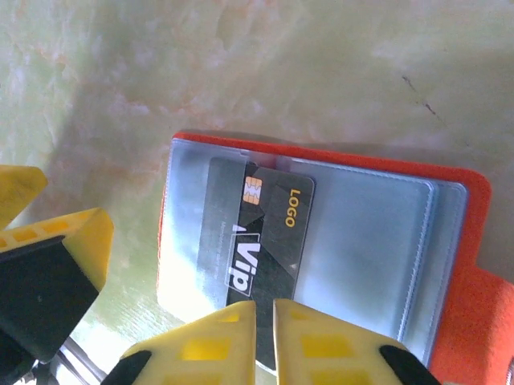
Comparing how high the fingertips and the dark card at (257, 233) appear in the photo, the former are lower.
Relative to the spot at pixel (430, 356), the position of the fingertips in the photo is higher.
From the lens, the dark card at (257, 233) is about 5 in away.
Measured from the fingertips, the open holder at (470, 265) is 3 in away.
